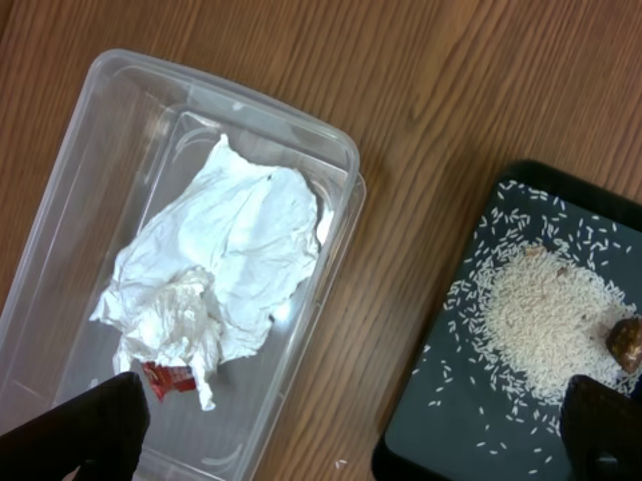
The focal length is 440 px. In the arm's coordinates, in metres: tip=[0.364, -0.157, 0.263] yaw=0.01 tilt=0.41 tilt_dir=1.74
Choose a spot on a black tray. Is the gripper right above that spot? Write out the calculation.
Black tray: at (428, 449)
Going straight down, the gripper lands at: (375, 273)
Gap right in the picture ≈ 0.047 m
Gap up in the picture ≈ -0.148 m
Picture right, in the arm's axes = (cos(yaw), sin(yaw)) = (cos(0.01), sin(0.01)) = (1.000, 0.010)
Picture up, in the arm's axes = (-sin(yaw), cos(yaw)) = (-0.010, 1.000)
Move = gap right × picture right + gap up × picture up = 0.047 × (1.000, 0.010) + (-0.148) × (-0.010, 1.000) = (0.048, -0.148) m
Target = tip + move = (0.364, -0.157) + (0.048, -0.148) = (0.412, -0.305) m
Length of the move = √(0.048² + (-0.148)²) = 0.156 m
Lined up (within 0.02 m)? 0.156 ≥ 0.02, so no
